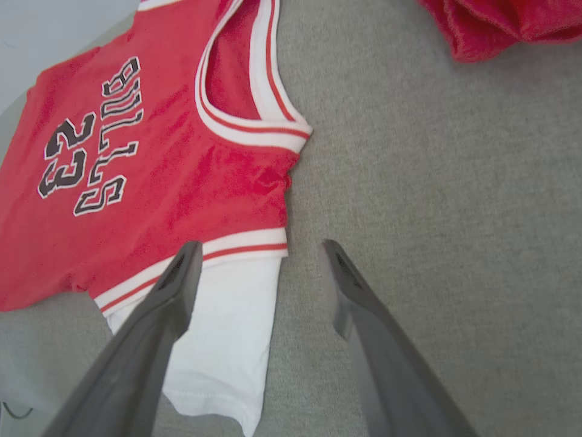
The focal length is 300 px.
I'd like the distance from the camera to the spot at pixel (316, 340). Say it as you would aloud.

sixteen centimetres

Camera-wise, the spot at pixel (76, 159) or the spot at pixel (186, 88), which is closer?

the spot at pixel (186, 88)

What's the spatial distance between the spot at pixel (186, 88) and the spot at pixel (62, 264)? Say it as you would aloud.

eighteen centimetres

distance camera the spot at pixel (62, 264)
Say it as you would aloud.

twenty-four centimetres

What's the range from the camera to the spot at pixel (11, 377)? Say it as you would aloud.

twenty-seven centimetres

